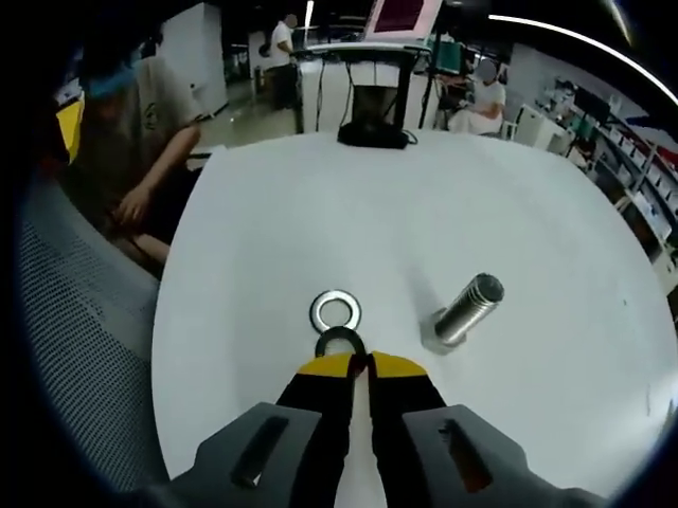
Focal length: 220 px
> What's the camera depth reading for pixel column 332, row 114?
I'd say 158.6 centimeters.
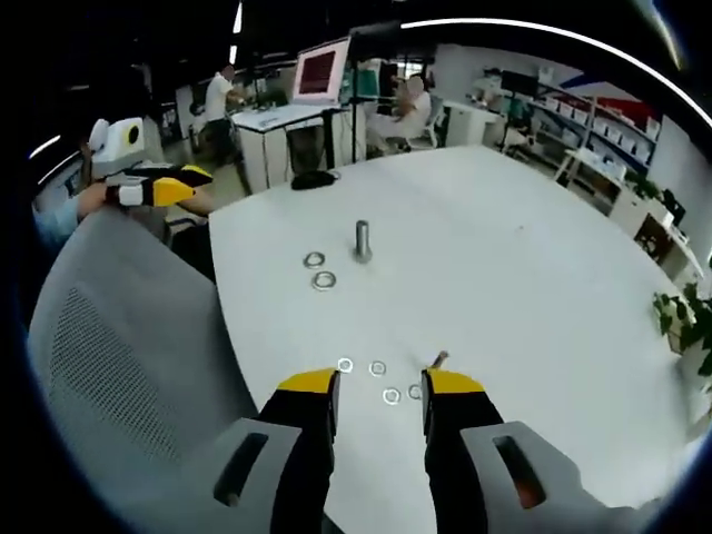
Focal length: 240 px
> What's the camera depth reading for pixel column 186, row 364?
I'd say 18.4 centimeters.
